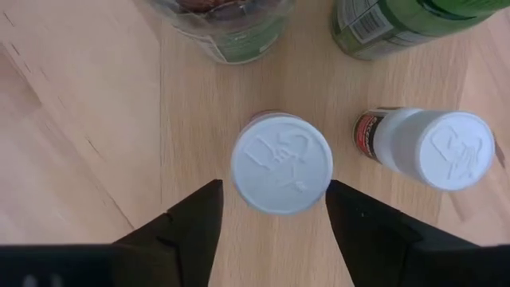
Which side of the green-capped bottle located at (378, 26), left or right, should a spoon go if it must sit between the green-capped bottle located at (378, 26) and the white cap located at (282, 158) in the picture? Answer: Left
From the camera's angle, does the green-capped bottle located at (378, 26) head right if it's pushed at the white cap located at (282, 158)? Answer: No
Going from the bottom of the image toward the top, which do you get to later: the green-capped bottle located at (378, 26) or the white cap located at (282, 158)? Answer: The green-capped bottle
